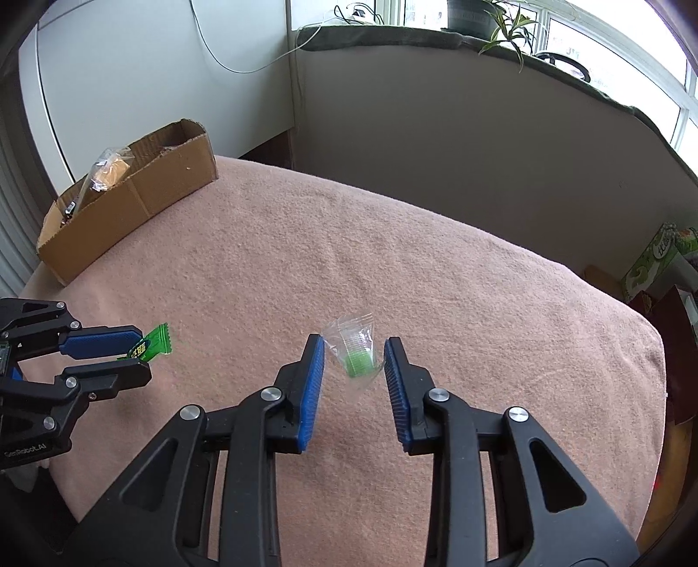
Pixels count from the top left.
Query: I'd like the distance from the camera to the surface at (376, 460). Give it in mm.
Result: 114 mm
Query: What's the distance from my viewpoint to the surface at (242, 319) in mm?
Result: 167 mm
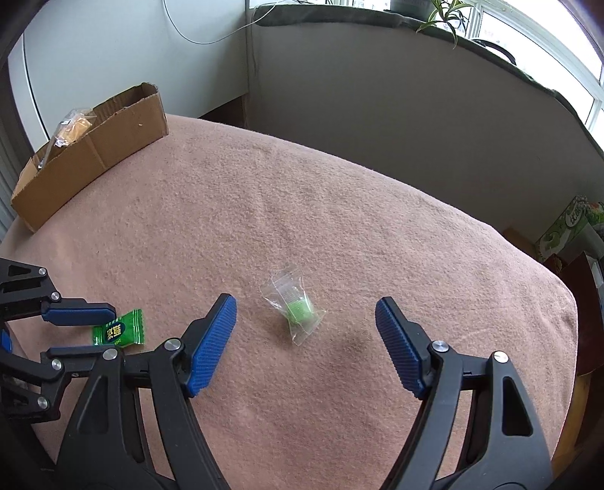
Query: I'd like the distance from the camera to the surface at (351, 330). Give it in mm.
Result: 122 mm
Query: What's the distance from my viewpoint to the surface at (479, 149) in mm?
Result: 440 mm
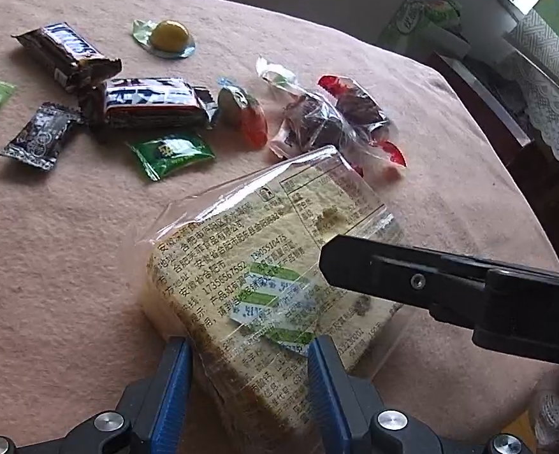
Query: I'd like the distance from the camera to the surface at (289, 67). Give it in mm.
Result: 309 mm
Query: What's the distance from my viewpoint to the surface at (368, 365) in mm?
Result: 143 mm
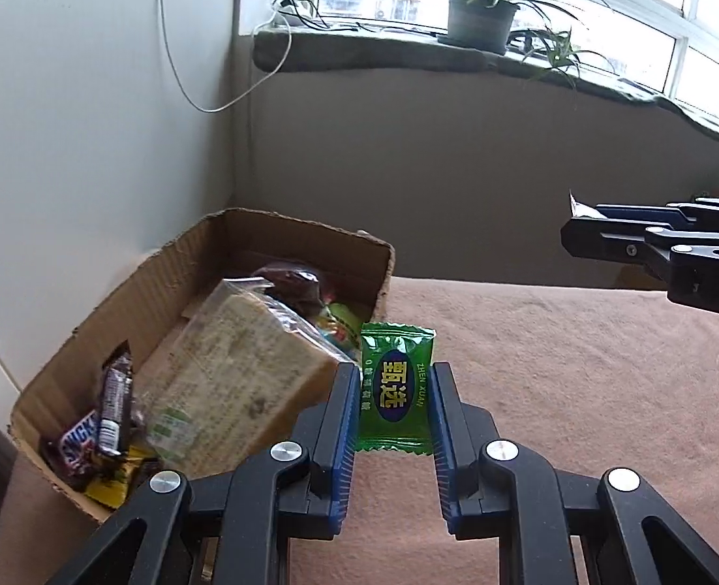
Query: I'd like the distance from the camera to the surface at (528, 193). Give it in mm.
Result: 765 mm
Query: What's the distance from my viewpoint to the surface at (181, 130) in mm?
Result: 481 mm
